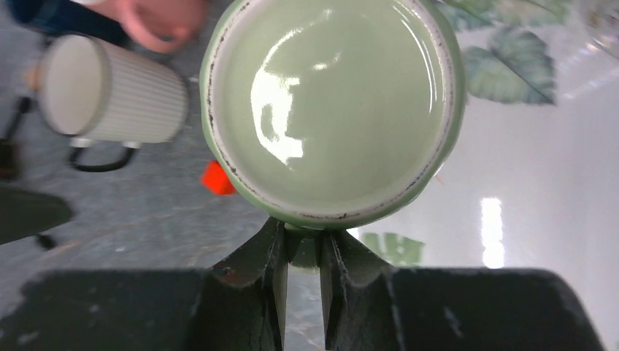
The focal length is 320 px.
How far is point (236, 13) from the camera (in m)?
0.084
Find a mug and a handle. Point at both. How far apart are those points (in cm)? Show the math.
Mug: at (333, 88), depth ≈ 8.6 cm
Handle: at (132, 22), depth ≈ 24.8 cm
Offset in the image plane ≈ 17.6 cm
Depth offset = 24.8 - 8.6 = 16.2 cm
Straight-line distance = sqrt(offset in the image plane^2 + depth offset^2) = sqrt(17.6^2 + 16.2^2) = 23.9 cm
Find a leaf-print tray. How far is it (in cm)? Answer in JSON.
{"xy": [517, 208], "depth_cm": 22.5}
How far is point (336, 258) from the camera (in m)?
0.084
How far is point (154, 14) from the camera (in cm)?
27.6
